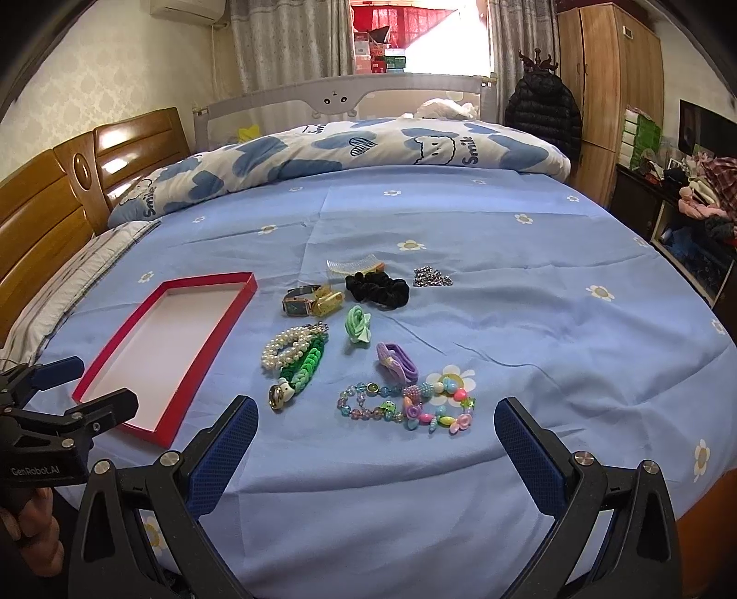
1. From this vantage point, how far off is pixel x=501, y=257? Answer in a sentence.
Pixel x=501, y=257 appears at a camera distance of 43.8 centimetres.
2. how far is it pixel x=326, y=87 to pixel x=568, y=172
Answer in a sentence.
The straight-line distance between pixel x=326, y=87 and pixel x=568, y=172 is 135.8 centimetres.
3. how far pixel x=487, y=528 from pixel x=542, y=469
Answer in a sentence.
In the real scene, pixel x=487, y=528 and pixel x=542, y=469 are separated by 13.2 centimetres, point to point.
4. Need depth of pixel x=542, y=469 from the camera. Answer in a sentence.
In this image, the depth of pixel x=542, y=469 is roughly 6.7 centimetres.
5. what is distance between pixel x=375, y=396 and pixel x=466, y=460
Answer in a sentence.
Pixel x=375, y=396 and pixel x=466, y=460 sit about 10.2 centimetres from each other.
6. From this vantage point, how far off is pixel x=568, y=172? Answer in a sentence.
The distance from the camera to pixel x=568, y=172 is 93.9 centimetres.
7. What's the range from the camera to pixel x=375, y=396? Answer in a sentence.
In this image, the depth of pixel x=375, y=396 is roughly 25.3 centimetres.
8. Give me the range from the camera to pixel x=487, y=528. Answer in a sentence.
From the lens, pixel x=487, y=528 is about 14.7 centimetres away.
